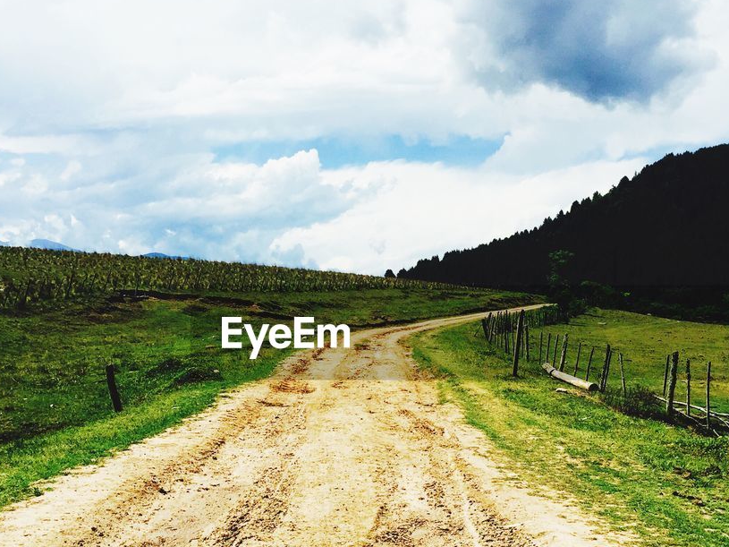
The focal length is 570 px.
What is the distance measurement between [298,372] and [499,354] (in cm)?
1839

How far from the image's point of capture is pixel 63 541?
29.4 ft

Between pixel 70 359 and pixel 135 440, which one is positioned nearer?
pixel 135 440

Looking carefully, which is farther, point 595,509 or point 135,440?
point 135,440

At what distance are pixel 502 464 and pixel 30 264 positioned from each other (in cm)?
6058

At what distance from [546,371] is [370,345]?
14.2 m

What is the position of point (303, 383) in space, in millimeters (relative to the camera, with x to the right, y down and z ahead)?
(-2767, 5102, 25289)

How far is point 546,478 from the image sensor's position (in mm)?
13356

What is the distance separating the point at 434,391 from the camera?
25.0 m

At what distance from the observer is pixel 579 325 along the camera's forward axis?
237ft

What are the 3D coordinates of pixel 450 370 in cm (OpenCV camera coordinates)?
(478, 551, 3109)

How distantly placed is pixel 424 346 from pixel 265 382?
19.9m

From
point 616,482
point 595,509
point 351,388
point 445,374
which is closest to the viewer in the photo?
point 595,509

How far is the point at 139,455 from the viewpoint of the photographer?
13.8 meters

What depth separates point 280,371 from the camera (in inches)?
1112

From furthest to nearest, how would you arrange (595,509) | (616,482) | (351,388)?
(351,388) → (616,482) → (595,509)

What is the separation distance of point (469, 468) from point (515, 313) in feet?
222

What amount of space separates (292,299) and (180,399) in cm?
4753

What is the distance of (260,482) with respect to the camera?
12284mm

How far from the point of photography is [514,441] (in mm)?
16730

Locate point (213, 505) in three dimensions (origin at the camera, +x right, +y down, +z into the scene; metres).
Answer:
(-3.05, 4.71, 10.96)

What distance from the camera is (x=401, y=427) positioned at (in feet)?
59.3
